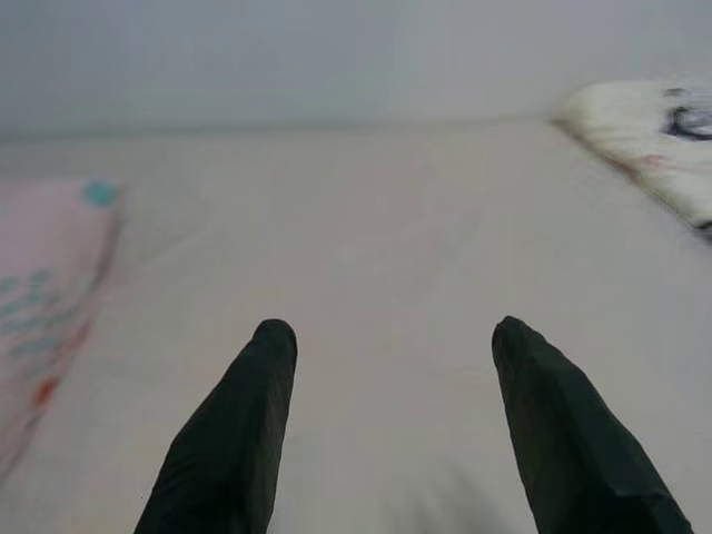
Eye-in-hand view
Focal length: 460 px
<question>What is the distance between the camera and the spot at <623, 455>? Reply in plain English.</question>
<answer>6.4 cm from the camera.</answer>
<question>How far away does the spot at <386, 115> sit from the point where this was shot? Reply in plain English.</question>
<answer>Roughly 87.1 cm.</answer>
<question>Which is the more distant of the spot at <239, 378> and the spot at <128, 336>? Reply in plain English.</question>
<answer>the spot at <128, 336></answer>
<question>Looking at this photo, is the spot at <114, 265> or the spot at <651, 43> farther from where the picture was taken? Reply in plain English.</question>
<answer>It's the spot at <651, 43>.</answer>
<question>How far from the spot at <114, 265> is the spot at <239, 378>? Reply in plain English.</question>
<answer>My estimate is 60.2 cm.</answer>
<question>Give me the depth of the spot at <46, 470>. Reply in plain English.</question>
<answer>Close to 41.8 cm.</answer>
